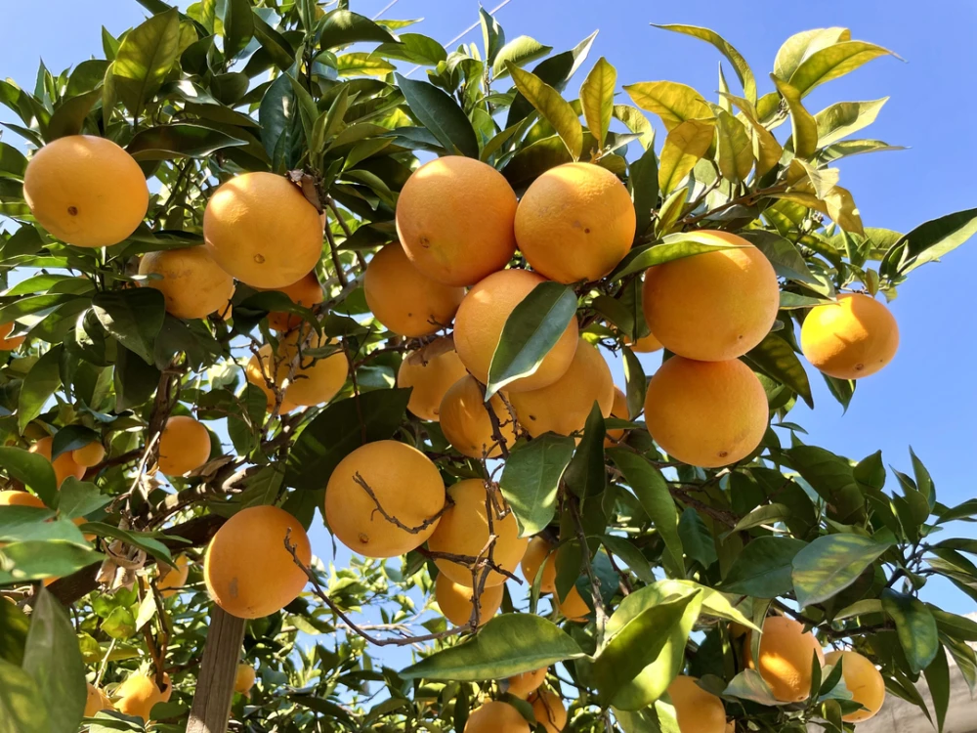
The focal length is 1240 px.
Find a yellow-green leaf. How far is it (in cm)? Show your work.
Pixel: (550, 107)
Edge pixels: (511, 62), (582, 150)
Span in pixels = sqrt((582 - 511)^2 + (150 - 62)^2) = 113 px
True span ≈ 7.1 cm
Depth = focal length * true span / span in pixels = 1240 * 7.1 / 113 = 77.9 cm
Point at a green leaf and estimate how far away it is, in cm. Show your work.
Pixel: (499, 651)
Edge pixels: (400, 674), (568, 635)
Span in pixels = sqrt((568 - 400)^2 + (674 - 635)^2) = 172 px
True span ≈ 8.9 cm
Depth = focal length * true span / span in pixels = 1240 * 8.9 / 172 = 64.2 cm
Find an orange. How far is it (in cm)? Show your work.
Pixel: (712, 301)
Edge pixels: (646, 321), (776, 280)
Span in pixels = sqrt((776 - 646)^2 + (321 - 280)^2) = 136 px
True span ≈ 8.0 cm
Depth = focal length * true span / span in pixels = 1240 * 8.0 / 136 = 72.9 cm
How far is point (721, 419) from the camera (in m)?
0.77
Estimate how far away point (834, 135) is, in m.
0.80
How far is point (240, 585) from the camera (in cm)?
83.1
